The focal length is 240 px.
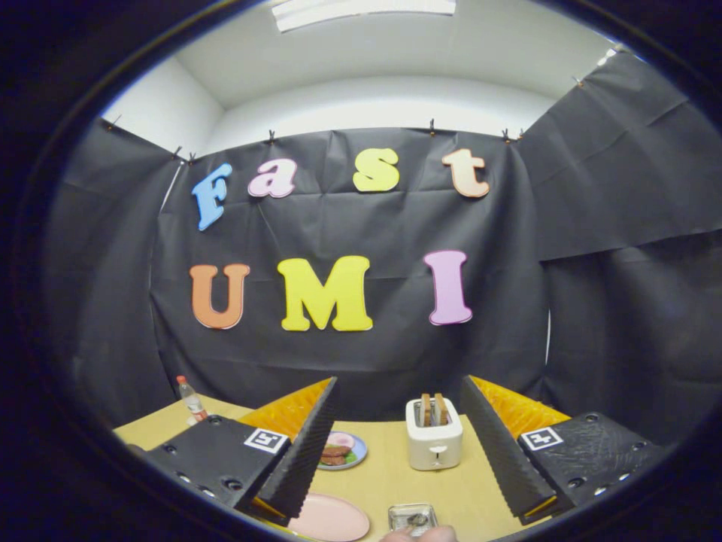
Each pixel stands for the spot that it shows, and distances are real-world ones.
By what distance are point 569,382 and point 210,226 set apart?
1678 mm

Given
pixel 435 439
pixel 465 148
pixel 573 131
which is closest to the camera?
pixel 435 439

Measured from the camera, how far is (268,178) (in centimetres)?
100.4

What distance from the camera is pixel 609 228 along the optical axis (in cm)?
41.2

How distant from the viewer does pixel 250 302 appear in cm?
90.2

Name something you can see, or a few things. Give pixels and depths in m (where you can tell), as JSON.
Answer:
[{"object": "wooden table", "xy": [385, 482]}, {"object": "small wire-like holder", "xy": [412, 518]}, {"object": "white toaster", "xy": [434, 443], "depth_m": 0.341}, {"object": "pink plate", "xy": [329, 518]}]

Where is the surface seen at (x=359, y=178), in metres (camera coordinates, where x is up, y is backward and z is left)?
(0.454, -0.982, 0.023)

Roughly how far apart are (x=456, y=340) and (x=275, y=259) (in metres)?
0.790

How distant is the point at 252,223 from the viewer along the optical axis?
963mm

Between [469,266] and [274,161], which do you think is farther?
[274,161]

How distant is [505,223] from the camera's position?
2.873 feet

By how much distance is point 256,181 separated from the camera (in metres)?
1.005

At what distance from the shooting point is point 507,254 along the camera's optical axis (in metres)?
0.846

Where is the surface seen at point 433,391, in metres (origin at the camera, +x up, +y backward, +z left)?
(-0.532, -0.795, -0.258)

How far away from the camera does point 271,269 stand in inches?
36.60

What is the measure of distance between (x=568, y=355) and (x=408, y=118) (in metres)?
1.487

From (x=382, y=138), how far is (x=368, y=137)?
7.1 cm
